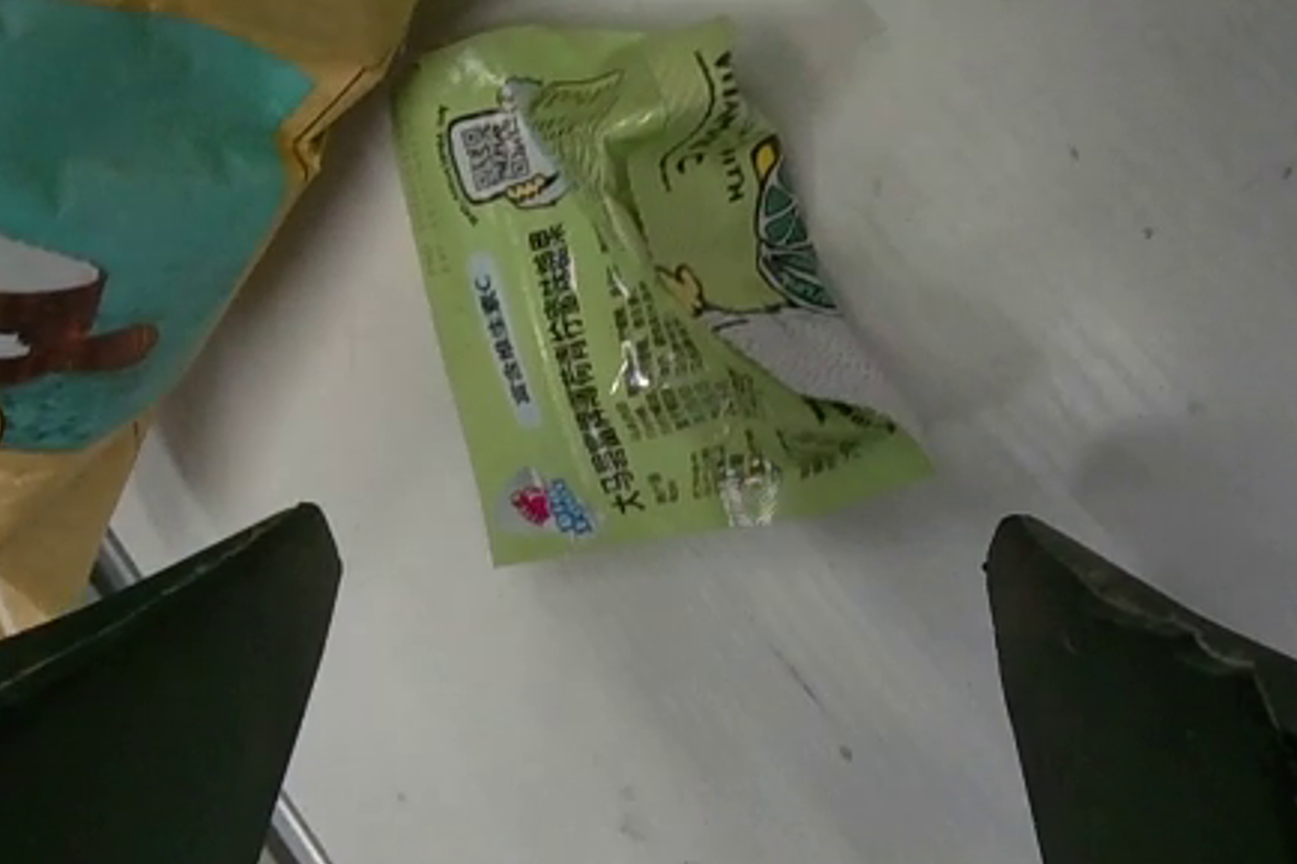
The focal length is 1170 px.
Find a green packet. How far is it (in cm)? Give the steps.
Location: (658, 372)
Opposite edges: (591, 30), (714, 526)
Size in the image = sqrt((714 - 591)**2 + (526 - 30)**2) = 511 px
Physical size ~ 7.9 cm
Depth = focal length * physical size / size in the image = 1170 * 7.9 / 511 = 18.1 cm
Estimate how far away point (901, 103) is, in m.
0.163
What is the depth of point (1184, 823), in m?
0.090
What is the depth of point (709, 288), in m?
0.163
